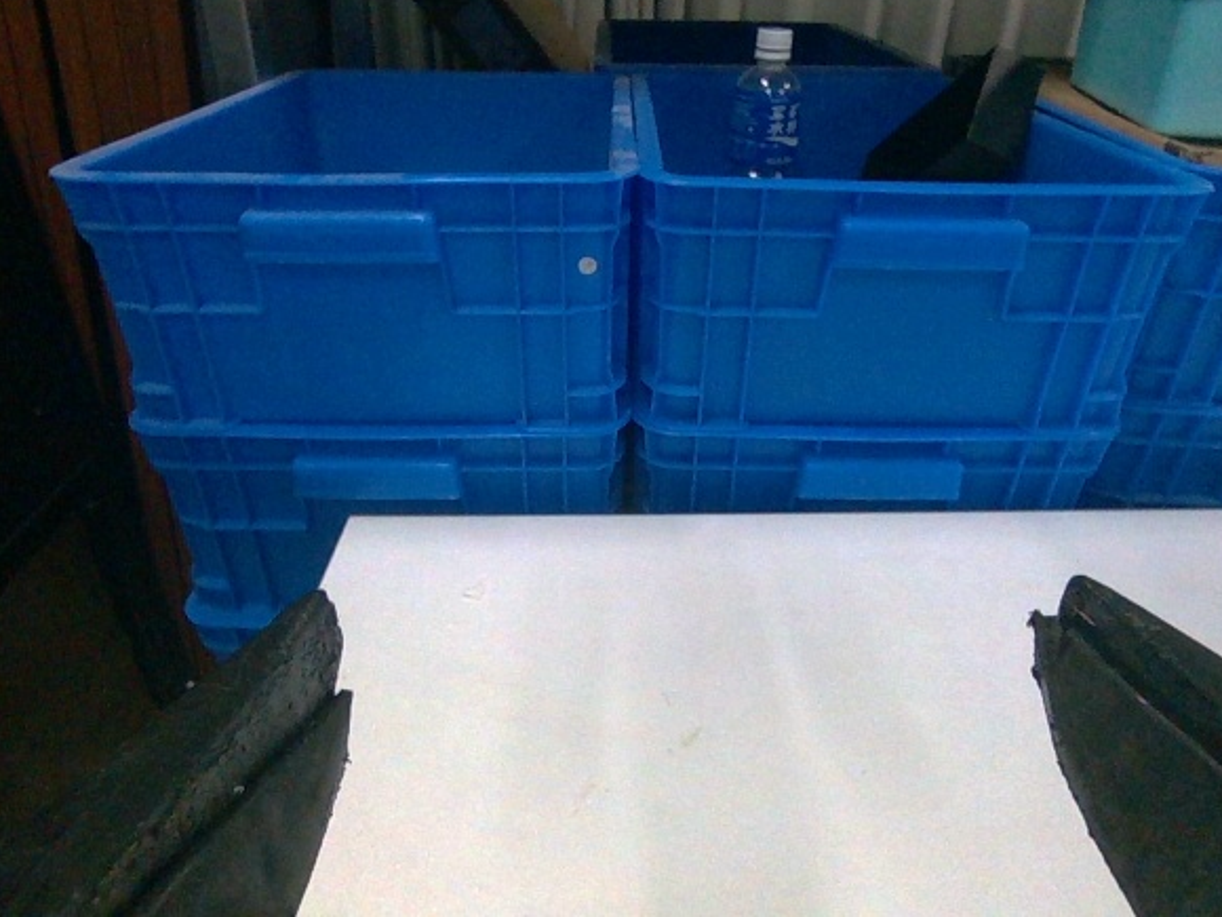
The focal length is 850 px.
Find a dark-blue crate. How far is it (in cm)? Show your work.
Position in the image: (336, 243)
Edge pixels: (93, 245), (626, 250)
Size in the image = √((626 − 93)² + (250 − 245)²) = 533 px
True size ≈ 28.9 cm
Distance = focal length × true size ÷ size in the image = 850 × 28.9 ÷ 533 = 46.1 cm
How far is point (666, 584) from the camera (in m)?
0.481
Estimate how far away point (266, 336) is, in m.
0.483
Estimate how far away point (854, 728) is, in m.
0.396
